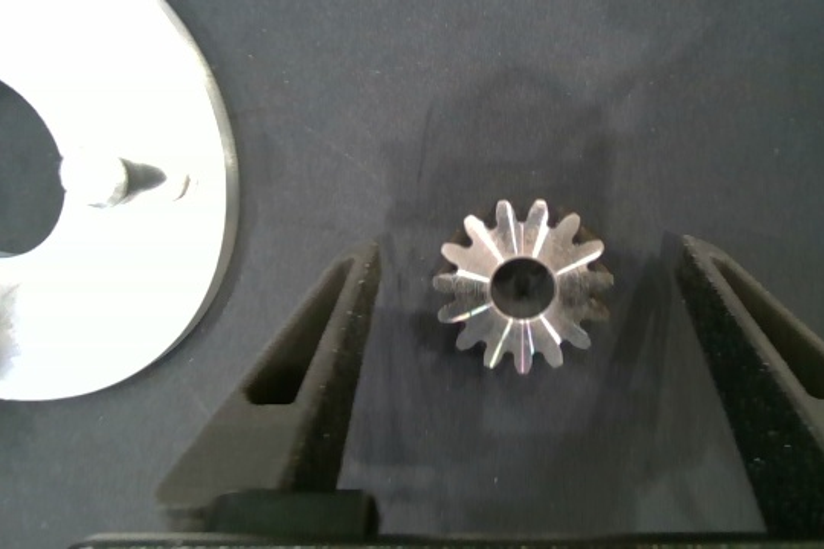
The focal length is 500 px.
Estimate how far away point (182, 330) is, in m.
0.14
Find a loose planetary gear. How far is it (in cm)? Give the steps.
Position in the image: (524, 305)
Endpoints: (509, 353), (538, 200)
Span in the image = sqrt((538 - 509)^2 + (353 - 200)^2) = 156 px
Physical span ≈ 3.6 cm
Distance from the camera = focal length * physical span / span in the image = 500 * 3.6 / 156 = 11.5 cm
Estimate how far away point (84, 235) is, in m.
0.14
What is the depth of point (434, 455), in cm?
15.3
